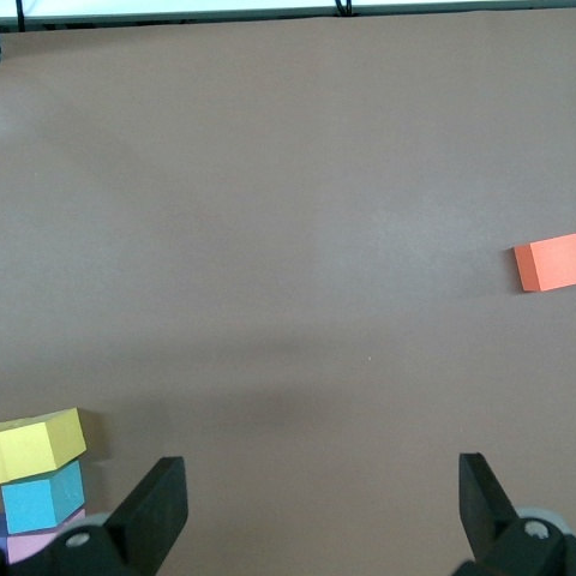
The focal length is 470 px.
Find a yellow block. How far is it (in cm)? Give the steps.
Position in the image: (28, 447)
Edge pixels: (18, 420), (28, 476)
Span in the image = √((28 - 18)² + (476 - 420)²) = 57 px
Actual span ≈ 6.8 cm
Depth = focal length × actual span / span in the image = 470 × 6.8 / 57 = 56.1 cm
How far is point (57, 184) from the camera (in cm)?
61.0
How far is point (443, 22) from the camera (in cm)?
60.1
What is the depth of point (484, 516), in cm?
12.0
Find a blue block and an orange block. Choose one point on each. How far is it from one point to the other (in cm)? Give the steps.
Blue block: at (41, 501), depth ≈ 55.0 cm
Orange block: at (552, 263), depth ≈ 54.7 cm
Offset in the image plane ≈ 67.1 cm
Depth offset = 55.0 - 54.7 = 0.3 cm
Straight-line distance = √(offset in the image plane² + depth offset²) = √(67.1² + 0.3²) = 67.1 cm
